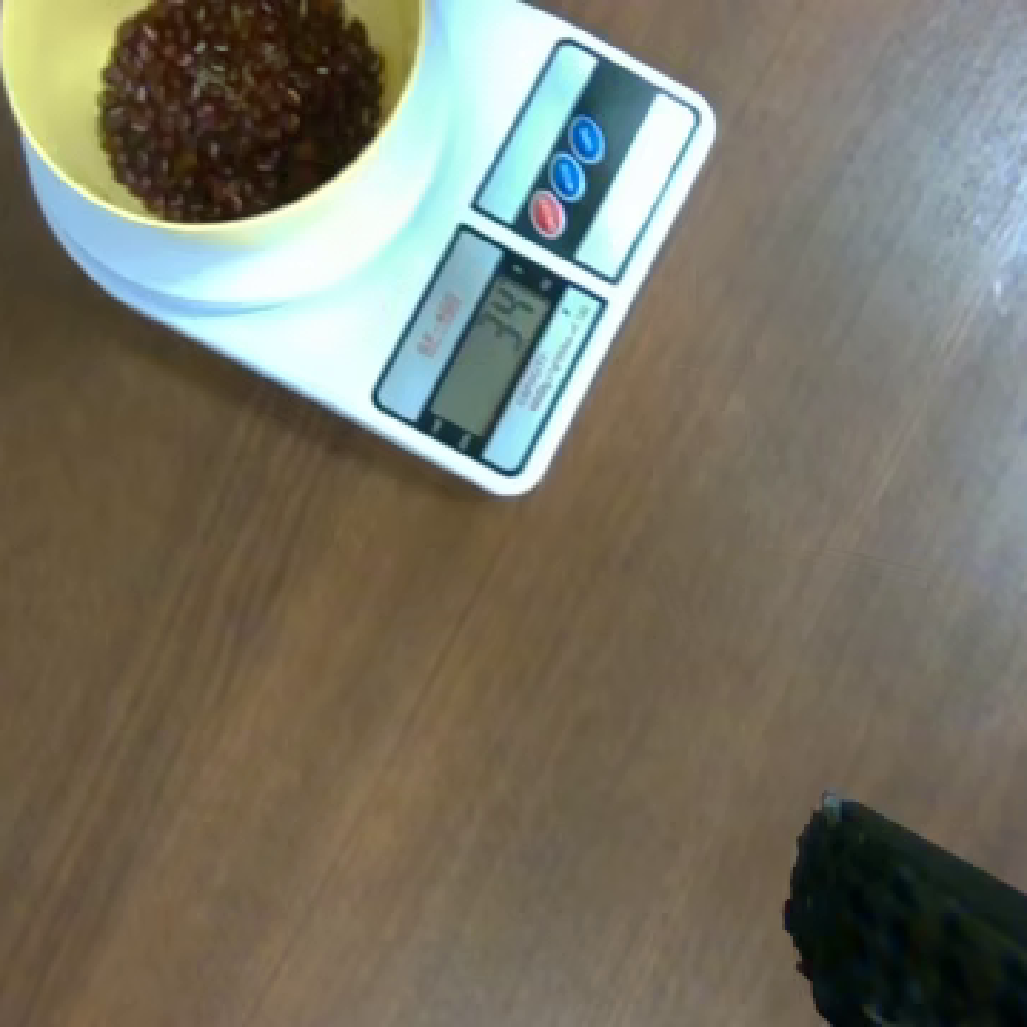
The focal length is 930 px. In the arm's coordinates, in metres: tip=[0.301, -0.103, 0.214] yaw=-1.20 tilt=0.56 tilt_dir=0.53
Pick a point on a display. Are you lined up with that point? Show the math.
Display: pixel (503, 332)
Spot straight below the gripper: (443, 679)
Gap right in the picture ≈ 0.021 m
Gap up in the picture ≈ 0.115 m
Picture right, in the arm's axes = (cos(yaw), sin(yaw)) = (cos(-1.20), sin(-1.20)) = (0.362, -0.932)
Picture up, in the arm's axes = (-sin(yaw), cos(yaw)) = (0.932, 0.362)
Move = gap right · picture right + gap up · picture up = 0.021 · (0.362, -0.932) + 0.115 · (0.932, 0.362) = (0.115, 0.022) m
Target = tip + move = (0.301, -0.103) + (0.115, 0.022) = (0.416, -0.081) m
Length of the move = √(0.115² + 0.022²) = 0.117 m
Lined up (within 0.02 m)? 0.117 ≥ 0.02, so no
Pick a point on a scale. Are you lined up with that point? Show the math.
Scale: pixel (446, 343)
Spot straight below the gripper: (443, 679)
Gap right in the picture ≈ 0.002 m
Gap up in the picture ≈ 0.111 m
Picture right, in the arm's axes = (cos(yaw), sin(yaw)) = (cos(-1.20), sin(-1.20)) = (0.362, -0.932)
Picture up, in the arm's axes = (-sin(yaw), cos(yaw)) = (0.932, 0.362)
Move = gap right · picture right + gap up · picture up = 0.002 · (0.362, -0.932) + 0.111 · (0.932, 0.362) = (0.104, 0.038) m
Target = tip + move = (0.301, -0.103) + (0.104, 0.038) = (0.405, -0.065) m
Length of the move = √(0.104² + 0.038²) = 0.111 m
Lined up (within 0.02 m)? 0.111 ≥ 0.02, so no
